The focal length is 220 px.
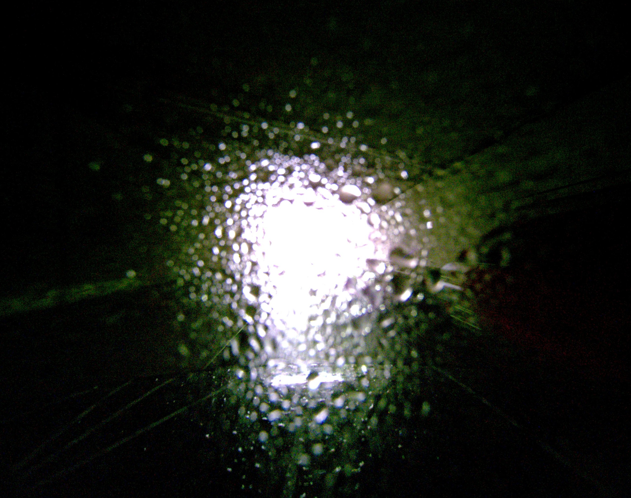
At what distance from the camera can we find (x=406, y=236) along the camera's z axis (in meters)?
18.6

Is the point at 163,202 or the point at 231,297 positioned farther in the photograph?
the point at 163,202

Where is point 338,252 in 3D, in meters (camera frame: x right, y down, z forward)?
(6.29, 0.36, 64.25)

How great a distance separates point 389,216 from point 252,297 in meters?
19.0

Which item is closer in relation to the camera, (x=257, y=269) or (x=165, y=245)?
(x=165, y=245)

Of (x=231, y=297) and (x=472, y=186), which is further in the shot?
(x=472, y=186)

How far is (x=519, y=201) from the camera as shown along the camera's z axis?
8163 millimetres

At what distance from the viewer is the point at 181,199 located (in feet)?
35.0

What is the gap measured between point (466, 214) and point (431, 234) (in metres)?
3.64

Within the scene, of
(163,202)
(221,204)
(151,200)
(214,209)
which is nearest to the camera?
(151,200)

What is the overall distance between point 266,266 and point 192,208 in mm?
9289

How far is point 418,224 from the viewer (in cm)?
1633

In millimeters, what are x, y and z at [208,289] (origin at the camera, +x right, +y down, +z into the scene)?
(-4212, 1483, 8624)

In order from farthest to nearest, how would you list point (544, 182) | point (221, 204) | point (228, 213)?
point (228, 213) → point (221, 204) → point (544, 182)

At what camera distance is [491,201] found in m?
9.44

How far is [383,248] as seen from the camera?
82.5ft

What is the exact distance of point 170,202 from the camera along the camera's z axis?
388 inches

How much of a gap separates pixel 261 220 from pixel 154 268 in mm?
17428

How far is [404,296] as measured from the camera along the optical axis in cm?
744

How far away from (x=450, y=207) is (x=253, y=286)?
11350mm

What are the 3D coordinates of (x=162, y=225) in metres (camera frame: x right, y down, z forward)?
(-6.50, -1.09, 9.32)

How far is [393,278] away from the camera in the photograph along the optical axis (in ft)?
38.3

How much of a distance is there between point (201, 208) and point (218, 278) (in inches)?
162
